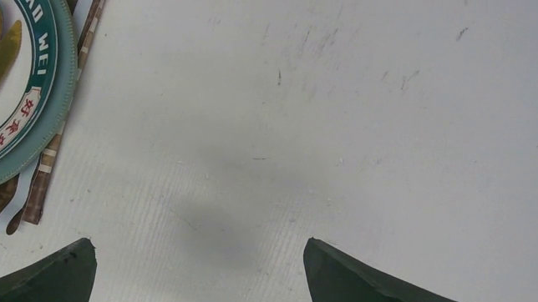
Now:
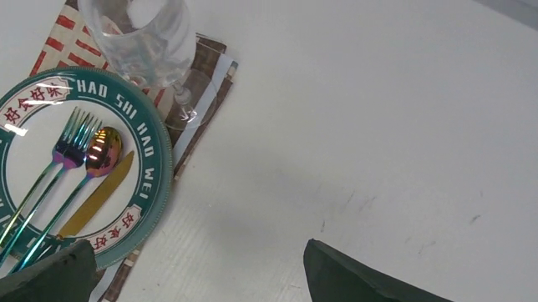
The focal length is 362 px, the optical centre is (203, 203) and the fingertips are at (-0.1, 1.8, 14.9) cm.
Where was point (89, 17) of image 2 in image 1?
out of view
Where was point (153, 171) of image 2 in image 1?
[47, 37]
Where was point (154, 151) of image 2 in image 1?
[44, 10]
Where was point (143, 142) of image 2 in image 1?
[28, 3]
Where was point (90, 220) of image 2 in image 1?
out of view
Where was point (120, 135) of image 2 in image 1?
out of view
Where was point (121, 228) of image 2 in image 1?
[21, 119]
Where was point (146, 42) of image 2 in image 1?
out of view
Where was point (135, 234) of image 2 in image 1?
[40, 121]
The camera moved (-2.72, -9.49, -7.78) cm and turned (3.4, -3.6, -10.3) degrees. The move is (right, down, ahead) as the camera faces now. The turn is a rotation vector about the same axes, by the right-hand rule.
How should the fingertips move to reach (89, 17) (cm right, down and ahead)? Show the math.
Same point in image 1: out of view, so can't triangulate
Depth ≈ 22.1 cm
Right of the camera ≈ -7.0 cm
Down from the camera ≈ -11.5 cm
From the fingertips = (right, down, depth) − fingertips = (-7.0, -11.5, 22.1) − (-0.1, 1.8, 14.9) = (-6.9, -13.3, 7.2) cm
Would closing now pinch that exact spot? no
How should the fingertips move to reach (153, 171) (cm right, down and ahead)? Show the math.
Same point in image 1: (47, 37)
Lens distortion: small
Without the rotation = (47, 37) rotated by (-3.4, 3.6, 10.3) degrees = (105, 44)
Parallax in y = 44 − 171 = -127 px
Pixels from centre = 44 − 203 = -159 px
Depth = (focal length × move down − pixels from centre × move ahead) ÷ parallax = (362 × (-9.49) − (-159) × (-7.78)) ÷ (-127) = (-3435.38 − 1237.02) ÷ (-127) = -4672.4 ÷ (-127) = 36.8 cm
Right of the camera = (x − centre x) × depth ÷ focal length = (153 − 203) × 36.8 ÷ 362 = -5.1 cm
Down from the camera = (y − centre y) × depth ÷ focal length = (171 − 203) × 36.8 ÷ 362 = -3.3 cm
From the fingertips = (right, down, depth) − fingertips = (-5.1, -3.3, 36.8) − (-0.1, 1.8, 14.9) = (-5.0, -5.1, 21.9) cm
Would closing now pinch that exact spot? no
